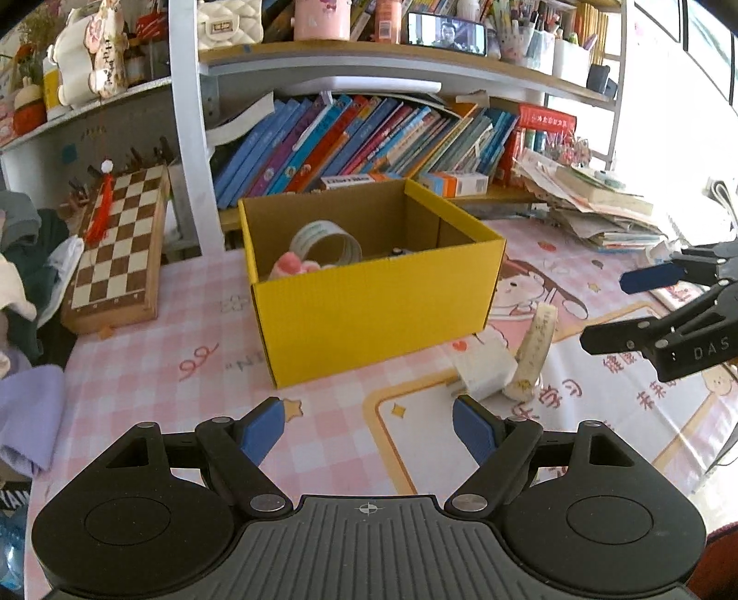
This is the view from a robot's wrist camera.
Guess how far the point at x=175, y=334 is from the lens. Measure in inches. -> 14 inches
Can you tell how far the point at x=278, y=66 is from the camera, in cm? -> 47 centimetres
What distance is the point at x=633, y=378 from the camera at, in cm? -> 32 centimetres
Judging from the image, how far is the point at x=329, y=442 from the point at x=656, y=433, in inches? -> 13 inches
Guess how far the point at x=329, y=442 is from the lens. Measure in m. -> 0.27 metres
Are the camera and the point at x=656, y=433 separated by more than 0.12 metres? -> yes
